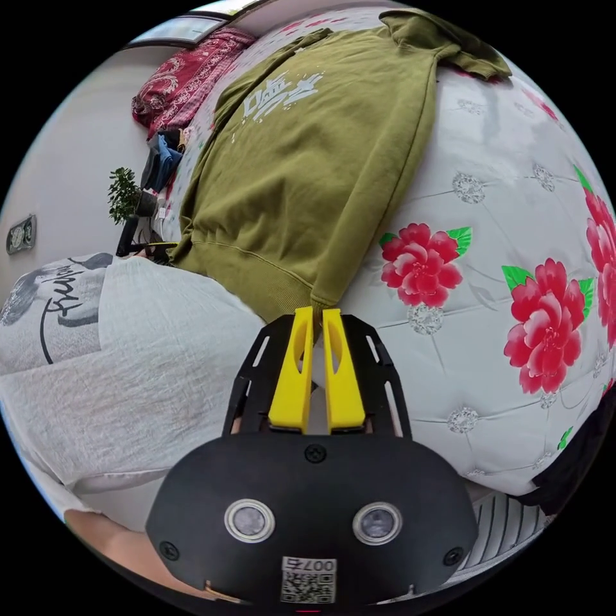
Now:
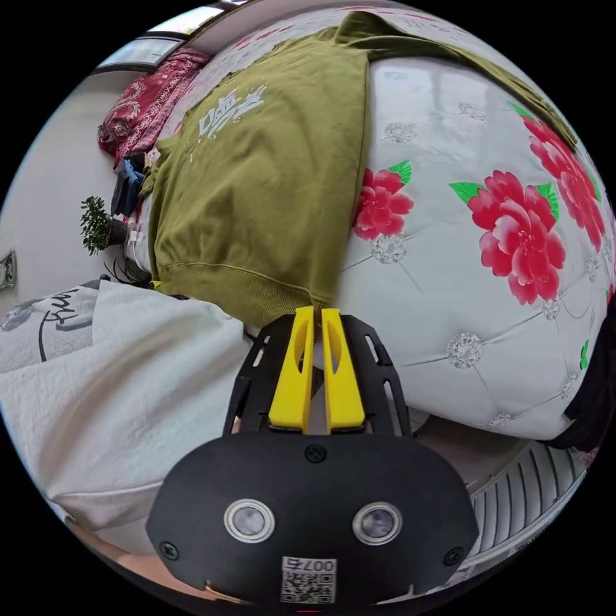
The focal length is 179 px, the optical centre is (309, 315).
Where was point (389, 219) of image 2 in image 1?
[434, 290]
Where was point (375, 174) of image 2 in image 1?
[432, 235]
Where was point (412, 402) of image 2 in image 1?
hidden
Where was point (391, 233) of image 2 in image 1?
[432, 304]
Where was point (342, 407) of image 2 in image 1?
on the gripper
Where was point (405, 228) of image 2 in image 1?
[447, 303]
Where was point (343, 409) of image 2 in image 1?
on the gripper
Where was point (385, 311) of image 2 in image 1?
[406, 373]
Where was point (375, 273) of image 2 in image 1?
[406, 339]
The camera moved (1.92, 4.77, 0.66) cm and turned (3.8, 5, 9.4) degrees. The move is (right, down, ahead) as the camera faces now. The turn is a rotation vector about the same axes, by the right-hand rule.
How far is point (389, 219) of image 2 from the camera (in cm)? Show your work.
Same point in image 1: (434, 290)
Lens distortion: too large to triangulate
Depth ~ 11.9 cm
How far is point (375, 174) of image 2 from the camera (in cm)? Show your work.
Same point in image 1: (432, 235)
Lens distortion: too large to triangulate
Depth ~ 11.6 cm
